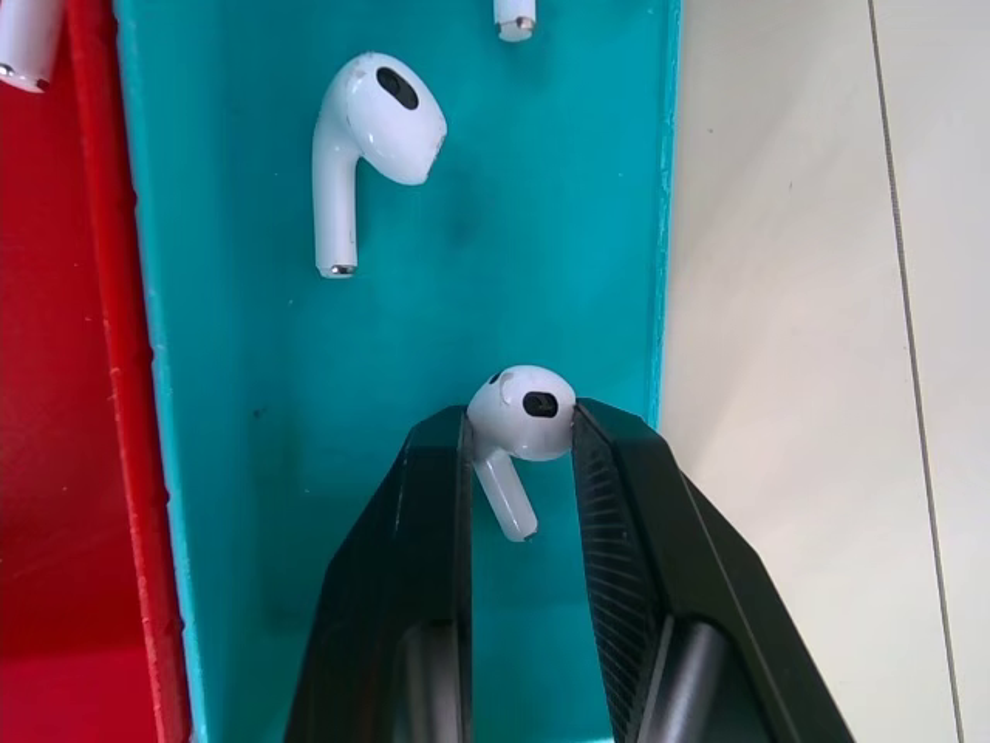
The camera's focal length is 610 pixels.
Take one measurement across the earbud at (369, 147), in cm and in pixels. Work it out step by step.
Actual span ≈ 3.7 cm
Edge pixels: (317, 263), (407, 67)
Apparent span = sqrt((407 - 317)^2 + (263 - 67)^2) = 216 px
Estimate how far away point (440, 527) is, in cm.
6.5
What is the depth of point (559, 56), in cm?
12.1
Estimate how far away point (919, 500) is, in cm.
16.0
